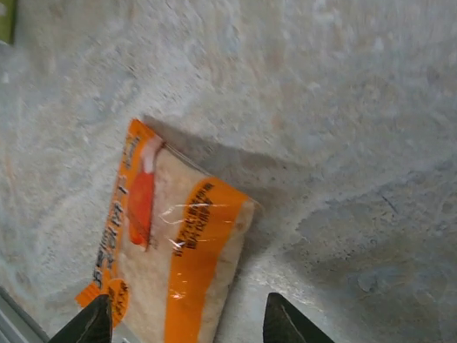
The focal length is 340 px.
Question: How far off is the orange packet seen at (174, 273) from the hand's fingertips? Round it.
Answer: around 1 inch

